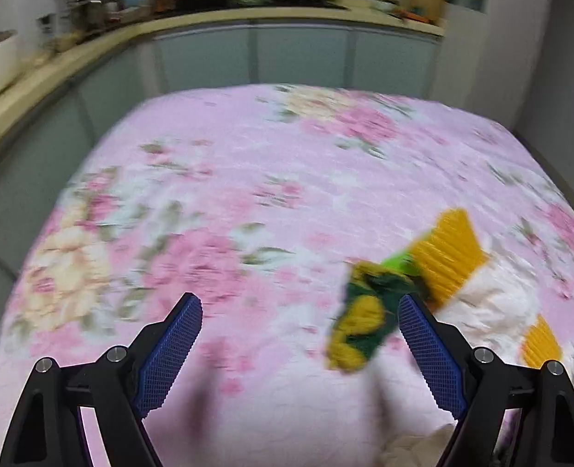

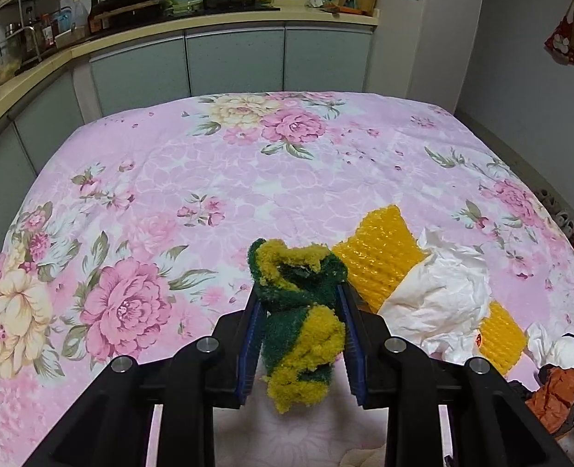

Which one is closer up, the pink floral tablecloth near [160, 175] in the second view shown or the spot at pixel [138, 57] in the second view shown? the pink floral tablecloth near [160, 175] in the second view shown
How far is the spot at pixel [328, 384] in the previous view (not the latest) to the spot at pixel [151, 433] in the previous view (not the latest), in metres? 0.110 m
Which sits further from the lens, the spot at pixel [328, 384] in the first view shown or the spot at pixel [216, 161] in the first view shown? the spot at pixel [216, 161] in the first view shown
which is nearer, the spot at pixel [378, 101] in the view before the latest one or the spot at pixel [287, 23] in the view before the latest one the spot at pixel [378, 101] in the view before the latest one
